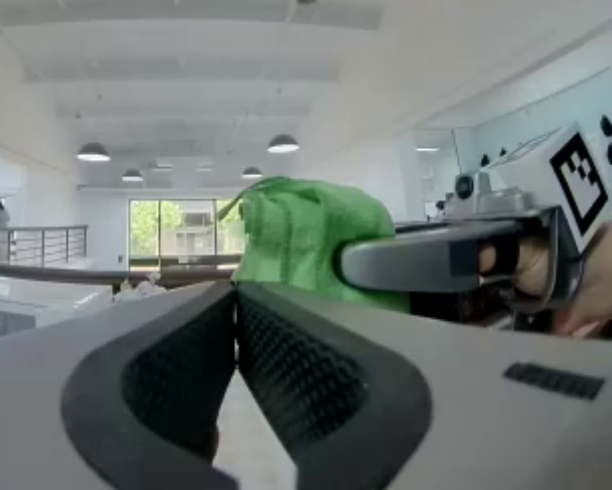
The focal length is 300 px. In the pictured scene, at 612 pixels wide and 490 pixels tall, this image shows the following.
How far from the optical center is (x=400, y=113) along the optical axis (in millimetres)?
3753

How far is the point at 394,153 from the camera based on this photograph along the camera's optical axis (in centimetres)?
435.1

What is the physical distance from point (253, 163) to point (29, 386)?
22.981 ft

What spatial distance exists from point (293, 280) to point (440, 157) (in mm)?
5394

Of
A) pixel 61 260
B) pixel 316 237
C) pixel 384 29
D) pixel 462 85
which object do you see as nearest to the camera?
pixel 316 237

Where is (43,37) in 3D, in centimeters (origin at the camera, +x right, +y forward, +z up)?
(-324.3, 224.7, 238.6)

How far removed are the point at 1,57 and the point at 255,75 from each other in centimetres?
389.5

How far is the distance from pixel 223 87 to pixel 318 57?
1597 millimetres

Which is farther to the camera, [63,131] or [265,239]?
[63,131]

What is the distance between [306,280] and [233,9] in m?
3.760

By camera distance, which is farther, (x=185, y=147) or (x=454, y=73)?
(x=185, y=147)

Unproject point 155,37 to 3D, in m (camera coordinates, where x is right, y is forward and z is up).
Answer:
(-1.850, 2.883, 2.553)

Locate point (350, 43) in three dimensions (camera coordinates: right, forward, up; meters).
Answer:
(0.755, 3.701, 2.742)

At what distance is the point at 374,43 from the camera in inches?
146.50

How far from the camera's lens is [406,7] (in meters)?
2.962

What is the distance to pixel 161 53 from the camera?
326.0 cm

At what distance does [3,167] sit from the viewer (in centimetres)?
361.5

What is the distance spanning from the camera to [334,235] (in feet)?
0.594

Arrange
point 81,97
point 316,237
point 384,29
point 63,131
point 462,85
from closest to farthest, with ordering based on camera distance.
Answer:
1. point 316,237
2. point 462,85
3. point 384,29
4. point 81,97
5. point 63,131

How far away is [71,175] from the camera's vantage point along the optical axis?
16.993 feet

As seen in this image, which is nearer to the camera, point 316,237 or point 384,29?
point 316,237

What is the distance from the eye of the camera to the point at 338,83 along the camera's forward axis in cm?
470.5

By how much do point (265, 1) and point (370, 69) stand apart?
188.7cm
